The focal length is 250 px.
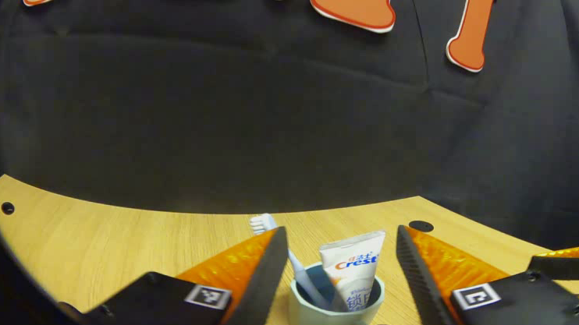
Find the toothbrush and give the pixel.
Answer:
[305,277]

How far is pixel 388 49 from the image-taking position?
38.7cm

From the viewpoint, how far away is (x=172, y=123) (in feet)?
1.165

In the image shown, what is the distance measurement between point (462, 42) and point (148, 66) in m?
0.644

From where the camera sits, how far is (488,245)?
1.390ft

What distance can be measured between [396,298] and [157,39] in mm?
557

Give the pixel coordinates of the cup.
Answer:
(335, 315)

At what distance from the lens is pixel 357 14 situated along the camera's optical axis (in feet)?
1.094

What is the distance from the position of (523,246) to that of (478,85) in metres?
0.523

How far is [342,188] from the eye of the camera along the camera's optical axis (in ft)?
1.738

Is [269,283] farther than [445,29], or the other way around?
[445,29]

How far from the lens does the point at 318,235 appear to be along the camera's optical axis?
0.473m

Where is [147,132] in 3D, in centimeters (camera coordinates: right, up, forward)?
(-22.8, 4.1, 34.8)

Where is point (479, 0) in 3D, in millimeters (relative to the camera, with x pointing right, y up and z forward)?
(463, 454, 358)

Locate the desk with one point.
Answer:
[99, 243]

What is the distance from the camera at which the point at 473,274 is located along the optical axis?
0.074 metres

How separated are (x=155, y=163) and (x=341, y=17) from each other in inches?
16.11

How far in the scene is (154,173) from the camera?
38.5 cm

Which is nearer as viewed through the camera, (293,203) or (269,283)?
(269,283)

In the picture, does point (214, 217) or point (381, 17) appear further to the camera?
point (214, 217)
